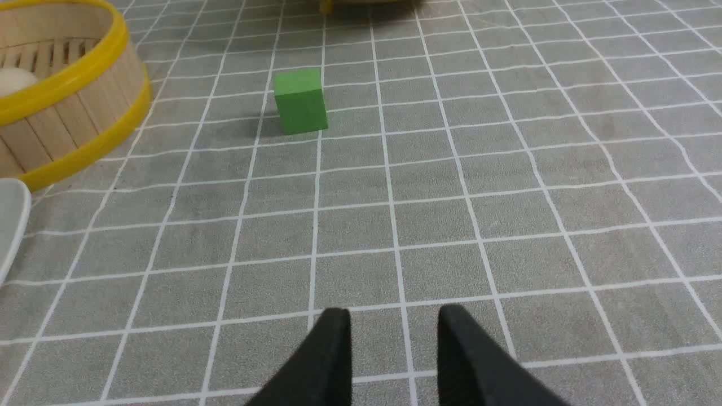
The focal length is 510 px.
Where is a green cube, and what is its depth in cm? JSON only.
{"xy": [300, 102], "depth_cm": 39.3}
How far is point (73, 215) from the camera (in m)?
0.339
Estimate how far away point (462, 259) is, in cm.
30.4
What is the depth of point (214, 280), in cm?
29.6
